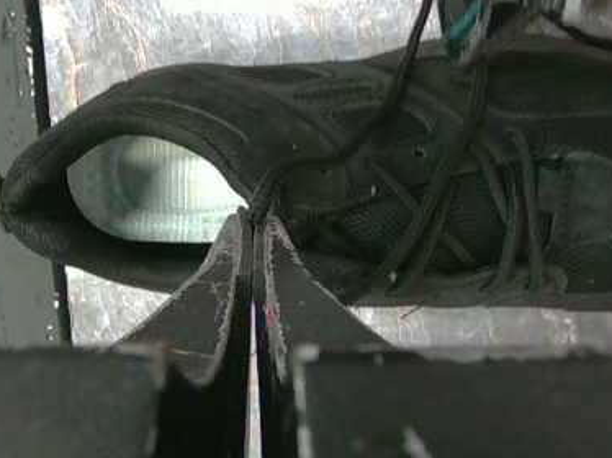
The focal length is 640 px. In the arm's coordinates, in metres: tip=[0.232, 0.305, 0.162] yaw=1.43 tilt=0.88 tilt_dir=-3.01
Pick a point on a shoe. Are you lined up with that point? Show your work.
Shoe: pixel (519, 177)
Going straight down, the gripper lands at: (303, 211)
Offset right in the image ≈ 0.062 m
Offset up in the image ≈ 0.009 m
Image right, in the arm's axes = (cos(yaw), sin(yaw)) = (cos(1.43), sin(1.43)) = (0.140, 0.990)
Image up, in the arm's axes = (-sin(yaw), cos(yaw)) = (-0.990, 0.140)
Move = offset right × image right + offset up × image up = 0.062 × (0.140, 0.990) + 0.009 × (-0.990, 0.140) = (0.000, 0.063) m
Target = tip + move = (0.232, 0.305) + (0.000, 0.063) = (0.232, 0.368) m
Length of the move = √(0.000² + 0.063²) = 0.063 m
Lined up (within 0.02 m)? 0.063 ≥ 0.02, so no
